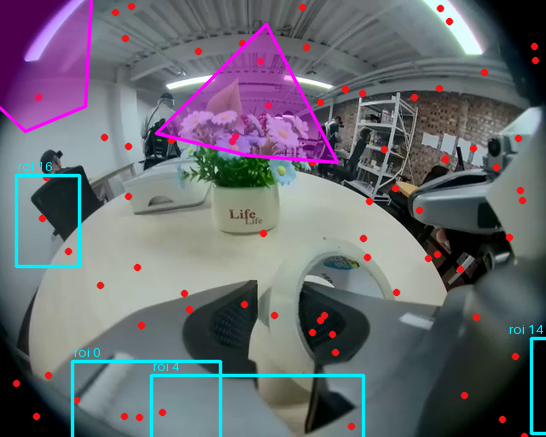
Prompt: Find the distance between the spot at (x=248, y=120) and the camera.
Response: Roughly 15.8 cm.

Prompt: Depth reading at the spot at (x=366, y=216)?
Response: Roughly 28.6 cm.

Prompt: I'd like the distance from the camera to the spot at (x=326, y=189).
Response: Roughly 41.2 cm.

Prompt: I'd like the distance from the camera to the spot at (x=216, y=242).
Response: Roughly 19.0 cm.

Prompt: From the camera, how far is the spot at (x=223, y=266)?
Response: Roughly 15.6 cm.

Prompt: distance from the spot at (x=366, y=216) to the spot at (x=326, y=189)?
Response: Roughly 16.6 cm.

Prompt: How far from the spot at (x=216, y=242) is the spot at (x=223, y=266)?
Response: Roughly 4.8 cm.

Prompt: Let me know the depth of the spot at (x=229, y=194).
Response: Roughly 17.0 cm.

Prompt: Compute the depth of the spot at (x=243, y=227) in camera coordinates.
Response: Roughly 19.5 cm.

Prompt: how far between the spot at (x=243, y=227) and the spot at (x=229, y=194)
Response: Roughly 5.6 cm.

